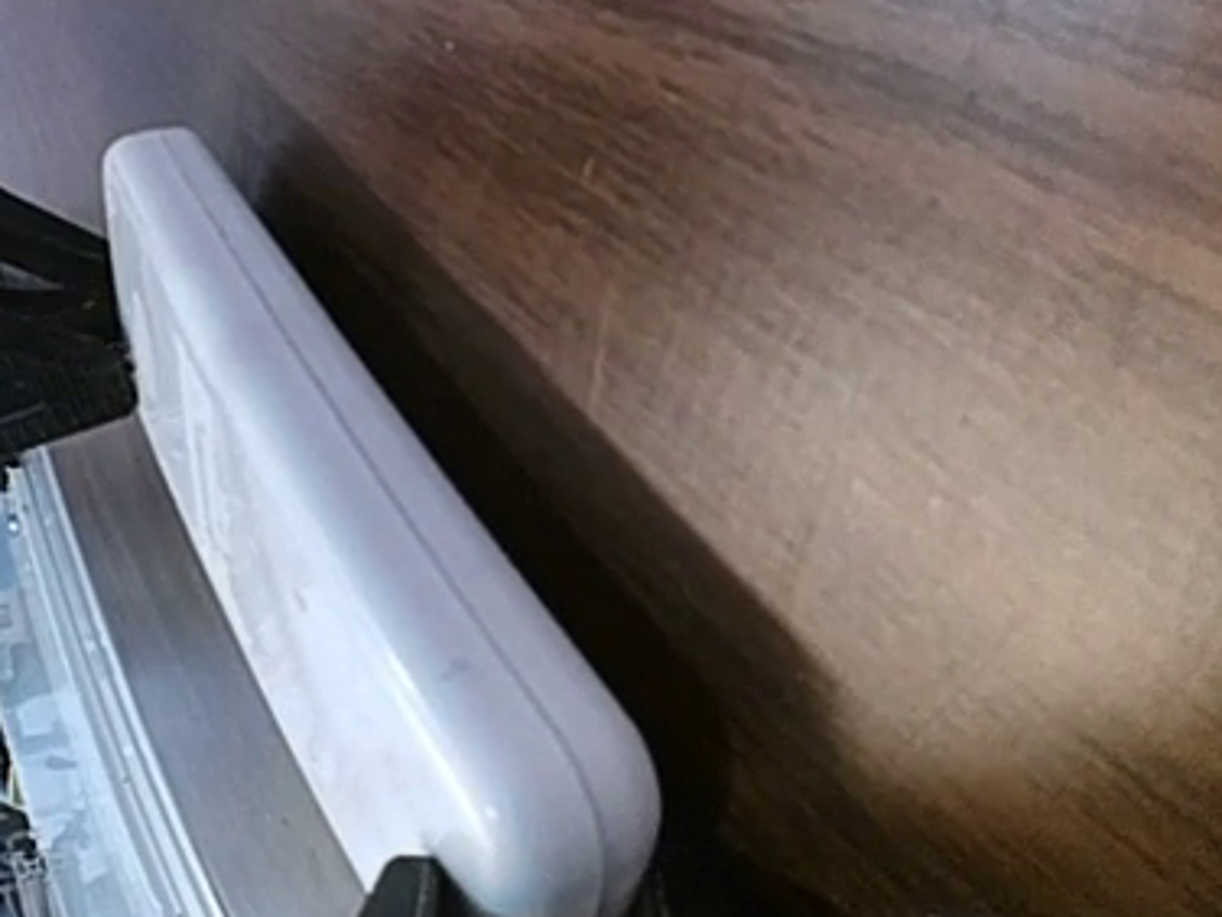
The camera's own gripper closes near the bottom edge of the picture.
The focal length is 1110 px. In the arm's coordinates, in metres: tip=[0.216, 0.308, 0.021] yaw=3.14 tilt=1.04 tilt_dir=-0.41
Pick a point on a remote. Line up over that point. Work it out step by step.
Remote: at (329, 531)
Going straight down, the gripper lands at: (632, 867)
Offset right in the picture: about -0.013 m
Offset up in the picture: about 0.035 m
Picture right, in the arm's axes = (cos(yaw), sin(yaw)) = (cos(3.14), sin(3.14)) = (-1.000, 0.002)
Picture up, in the arm's axes = (-sin(yaw), cos(yaw)) = (-0.002, -1.000)
Move = offset right * picture right + offset up * picture up = -0.013 * (-1.000, 0.002) + 0.035 * (-0.002, -1.000) = (0.013, -0.035) m
Target = tip + move = (0.216, 0.308) + (0.013, -0.035) = (0.229, 0.273) m
Length of the move = sqrt(0.013^2 + (-0.035)^2) = 0.037 m
Lined up already (within 0.02 m)? 0.037 >= 0.02, so no
